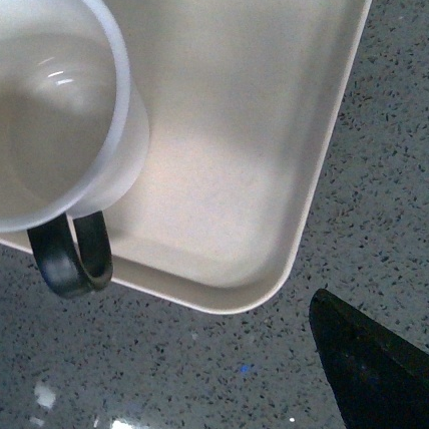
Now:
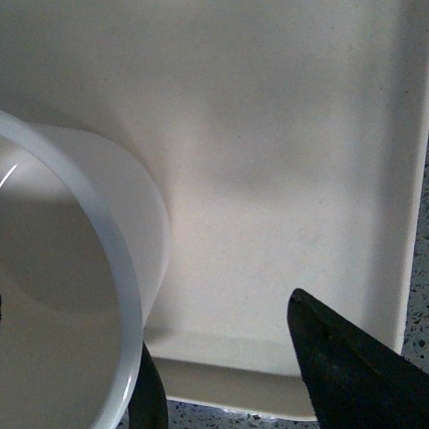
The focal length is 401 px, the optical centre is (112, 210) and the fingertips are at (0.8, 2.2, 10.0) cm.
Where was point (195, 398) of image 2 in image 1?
[134, 283]
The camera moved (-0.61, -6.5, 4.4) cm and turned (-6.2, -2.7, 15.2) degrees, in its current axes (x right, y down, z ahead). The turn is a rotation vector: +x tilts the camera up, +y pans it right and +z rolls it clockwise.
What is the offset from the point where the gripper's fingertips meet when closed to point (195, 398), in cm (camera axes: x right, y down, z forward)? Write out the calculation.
Same point in image 1: (134, 283)
Lens distortion: small
Corrected for the turn = (134, 283) rotated by (6.2, 2.7, -15.2) degrees = (165, 229)
Shift in y = 229 - 398 = -169 px
Pixels from centre = 229 - 210 = 19 px
Depth = (focal length · move down - pixels from centre · move ahead) / shift = (401 · (-6.5) - 19 · 4.4) / (-169) = (-2606.5 - 83.6) / (-169) = -2690.1 / (-169) = 15.9 cm
Right of the camera = (x - centre x) · depth / focal length = (195 - 112) · 15.9 / 401 = 3.3 cm
Down from the camera = (y - centre y) · depth / focal length = (398 - 210) · 15.9 / 401 = 7.5 cm
Offset = (right, down, depth) - fingertips = (3.3, 7.5, 15.9) - (0.8, 2.2, 10.0) = (2.5, 5.3, 5.9) cm
Between the fingers? no
